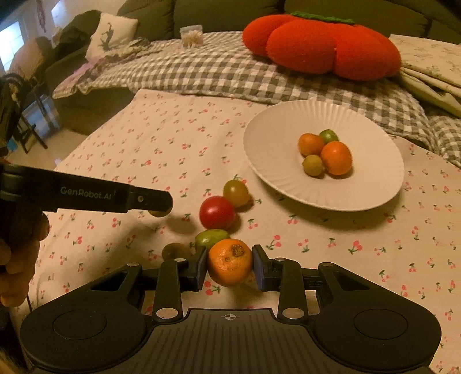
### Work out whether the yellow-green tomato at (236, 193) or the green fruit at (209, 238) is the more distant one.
the yellow-green tomato

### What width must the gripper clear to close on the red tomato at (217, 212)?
about 3.8 centimeters

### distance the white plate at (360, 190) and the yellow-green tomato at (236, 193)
about 14.2 centimeters

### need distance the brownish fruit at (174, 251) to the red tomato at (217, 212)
about 5.6 centimeters

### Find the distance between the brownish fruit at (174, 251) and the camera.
about 19.8 centimeters

